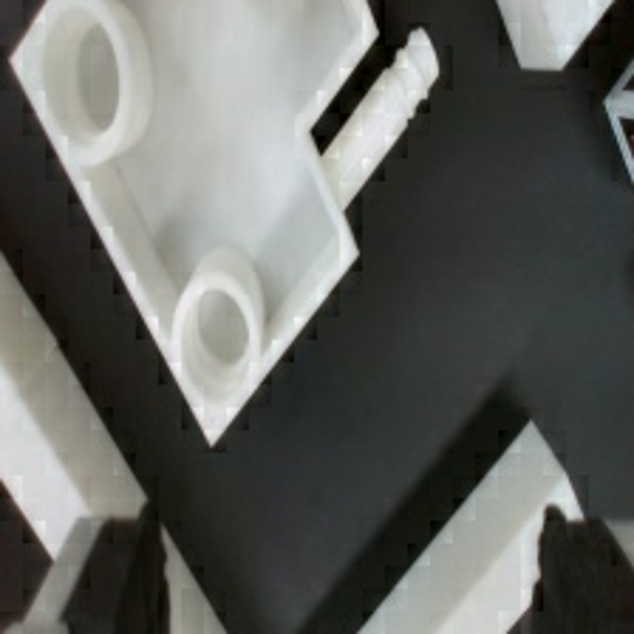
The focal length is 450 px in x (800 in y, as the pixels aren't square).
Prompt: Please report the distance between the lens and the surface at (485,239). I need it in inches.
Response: approx. 7.6 in

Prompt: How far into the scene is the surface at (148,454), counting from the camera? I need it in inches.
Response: approx. 8.0 in

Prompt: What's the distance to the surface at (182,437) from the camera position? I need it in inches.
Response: approx. 7.9 in

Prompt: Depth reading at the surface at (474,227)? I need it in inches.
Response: approx. 7.5 in

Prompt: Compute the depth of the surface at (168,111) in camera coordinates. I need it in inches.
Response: approx. 6.9 in

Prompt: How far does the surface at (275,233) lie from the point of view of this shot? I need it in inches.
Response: approx. 7.3 in

